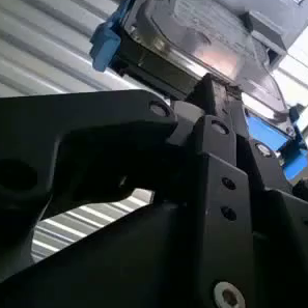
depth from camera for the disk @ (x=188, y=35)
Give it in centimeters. roughly 20.2 cm
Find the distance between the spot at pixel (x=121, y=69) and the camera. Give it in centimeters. roughly 18.6 cm
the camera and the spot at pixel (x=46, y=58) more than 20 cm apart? yep
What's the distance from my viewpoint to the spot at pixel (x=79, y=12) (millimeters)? roughly 332 mm
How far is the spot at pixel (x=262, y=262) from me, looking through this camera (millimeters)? roughly 89 mm
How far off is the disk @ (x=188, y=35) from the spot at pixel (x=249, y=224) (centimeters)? roughly 13.8 cm
